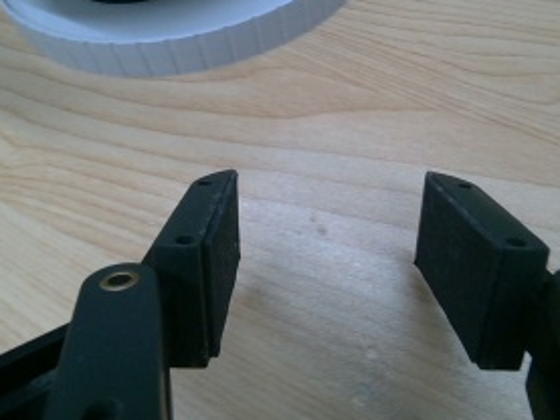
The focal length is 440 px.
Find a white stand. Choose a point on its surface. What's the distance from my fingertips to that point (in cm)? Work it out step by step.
Where the fingertips would meet: pixel (329, 217), depth ~ 11.2 cm
White stand: pixel (207, 25), depth ~ 15.1 cm
Ahead = object depth - fingertip depth = 15.1 - 11.2 = 3.9 cm
Right of the fingertips ~ -3.9 cm
Down from the fingertips ~ -6.4 cm
Total distance = sqrt(ahead**2 + right**2 + down**2) = sqrt(3.9**2 + (-3.9)**2 + (-6.4)**2) = 8.4 cm
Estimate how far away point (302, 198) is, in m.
0.128
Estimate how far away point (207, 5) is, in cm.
15.8
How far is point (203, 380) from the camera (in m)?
0.103
